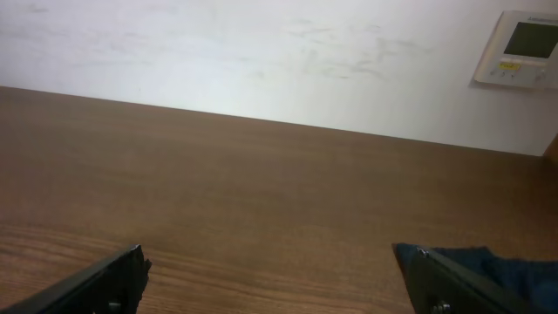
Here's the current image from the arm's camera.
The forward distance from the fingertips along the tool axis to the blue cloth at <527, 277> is 142 mm.
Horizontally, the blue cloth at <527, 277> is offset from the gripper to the right.
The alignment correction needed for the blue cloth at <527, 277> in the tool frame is 259 mm to the right and 164 mm down.
